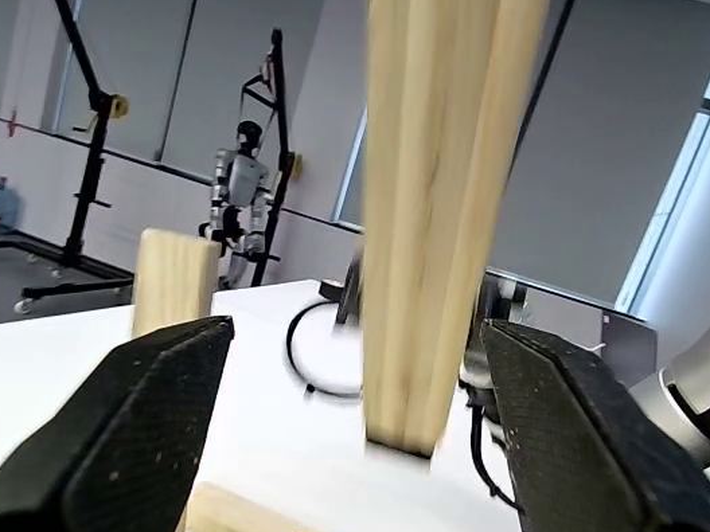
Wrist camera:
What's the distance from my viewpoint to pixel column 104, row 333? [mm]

594 mm or so.

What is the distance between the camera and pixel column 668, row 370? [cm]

It's 27.7 cm away.

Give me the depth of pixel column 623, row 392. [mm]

Somewhere near 62 mm.

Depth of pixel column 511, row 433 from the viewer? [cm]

About 7.9 cm.

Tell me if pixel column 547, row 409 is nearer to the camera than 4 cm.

no

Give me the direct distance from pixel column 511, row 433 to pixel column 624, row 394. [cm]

Best guess: 2.5 cm.

